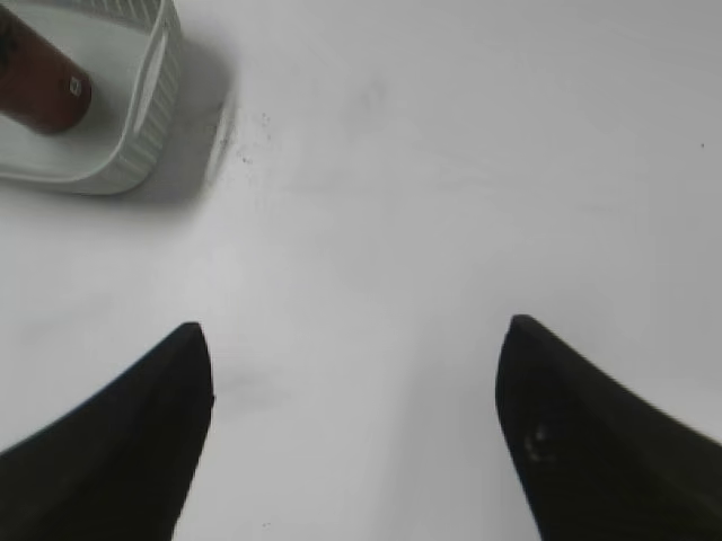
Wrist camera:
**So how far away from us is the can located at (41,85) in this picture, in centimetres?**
33.7 centimetres

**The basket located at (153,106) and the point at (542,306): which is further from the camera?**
the point at (542,306)

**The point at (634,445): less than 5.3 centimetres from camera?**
no

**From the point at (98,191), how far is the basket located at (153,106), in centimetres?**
6.5 centimetres

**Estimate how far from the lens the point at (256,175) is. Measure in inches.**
15.6 inches

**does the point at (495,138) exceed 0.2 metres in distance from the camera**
yes

